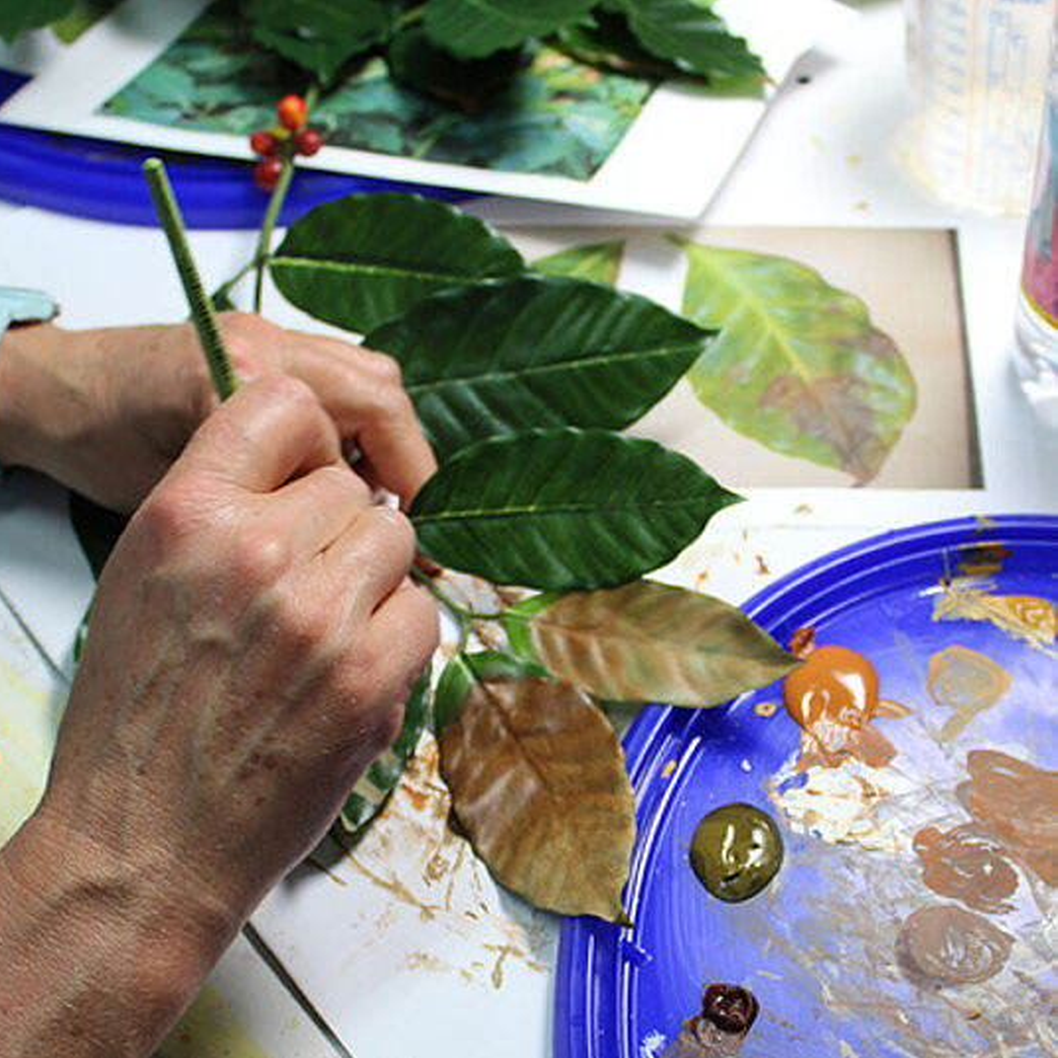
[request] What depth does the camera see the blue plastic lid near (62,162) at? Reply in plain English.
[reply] From the lens, the blue plastic lid near (62,162) is about 800 mm away.
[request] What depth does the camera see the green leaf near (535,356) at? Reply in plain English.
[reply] From the lens, the green leaf near (535,356) is about 654 mm away.
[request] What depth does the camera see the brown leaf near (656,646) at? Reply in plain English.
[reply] From the lens, the brown leaf near (656,646) is about 611 mm away.
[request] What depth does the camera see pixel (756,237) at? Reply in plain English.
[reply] From the lens, pixel (756,237) is about 741 mm away.
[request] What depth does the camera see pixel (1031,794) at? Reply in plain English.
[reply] From the lens, pixel (1031,794) is about 578 mm away.
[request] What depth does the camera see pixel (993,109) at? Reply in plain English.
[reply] From the lens, pixel (993,109) is about 725 mm away.
